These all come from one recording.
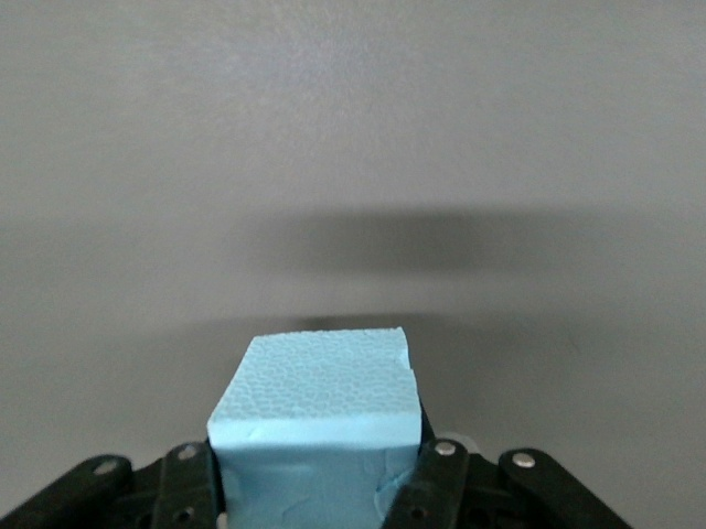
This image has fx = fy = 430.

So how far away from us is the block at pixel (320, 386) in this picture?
5.0 inches.
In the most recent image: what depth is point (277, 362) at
5.6 inches.
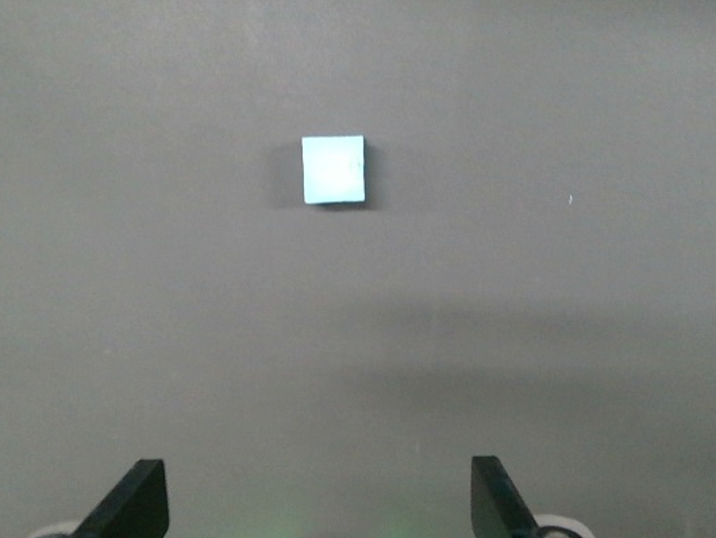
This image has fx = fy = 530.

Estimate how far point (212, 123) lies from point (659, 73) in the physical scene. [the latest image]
18.1 inches.
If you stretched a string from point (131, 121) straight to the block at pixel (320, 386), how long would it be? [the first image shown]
5.8 inches.
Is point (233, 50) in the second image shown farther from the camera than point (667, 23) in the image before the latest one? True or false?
True.
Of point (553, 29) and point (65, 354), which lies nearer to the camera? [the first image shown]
Point (553, 29).
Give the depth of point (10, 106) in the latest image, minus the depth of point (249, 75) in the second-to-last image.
14.5 inches.
